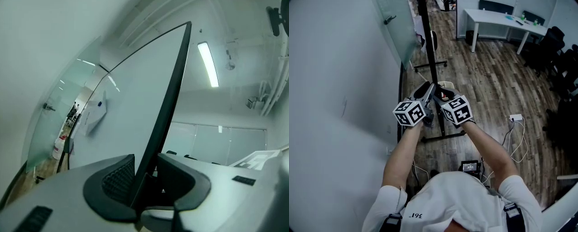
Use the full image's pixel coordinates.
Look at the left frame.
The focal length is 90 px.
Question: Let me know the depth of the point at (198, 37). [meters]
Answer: 1.330

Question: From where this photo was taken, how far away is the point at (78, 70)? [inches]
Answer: 46.2

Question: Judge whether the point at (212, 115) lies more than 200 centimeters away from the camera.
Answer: yes

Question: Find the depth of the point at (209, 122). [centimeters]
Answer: 252.8

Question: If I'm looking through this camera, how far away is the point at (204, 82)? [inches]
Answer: 93.9

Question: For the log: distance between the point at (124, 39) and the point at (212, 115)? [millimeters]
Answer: 3523

